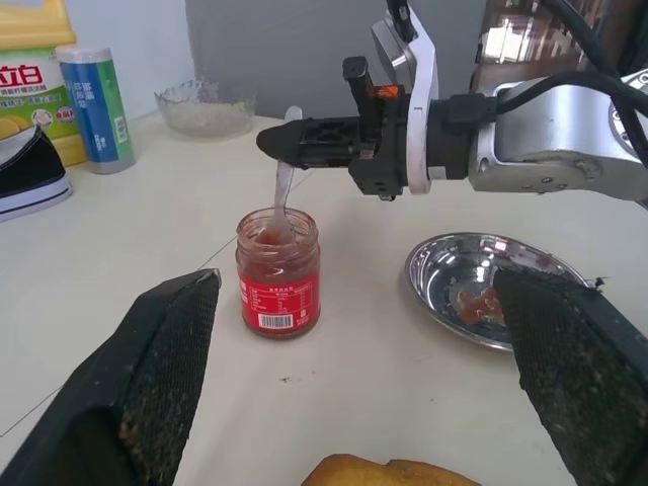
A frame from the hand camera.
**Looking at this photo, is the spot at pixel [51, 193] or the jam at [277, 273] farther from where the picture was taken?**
the spot at pixel [51, 193]

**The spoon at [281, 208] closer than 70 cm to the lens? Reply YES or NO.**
YES

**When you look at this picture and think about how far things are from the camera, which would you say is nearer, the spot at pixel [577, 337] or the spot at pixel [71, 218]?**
the spot at pixel [577, 337]

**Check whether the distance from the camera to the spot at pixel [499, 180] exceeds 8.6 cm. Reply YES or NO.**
YES

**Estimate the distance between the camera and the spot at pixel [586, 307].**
7.0 cm

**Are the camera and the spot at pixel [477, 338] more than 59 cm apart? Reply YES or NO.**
NO

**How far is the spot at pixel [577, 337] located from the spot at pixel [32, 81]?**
58.4 cm

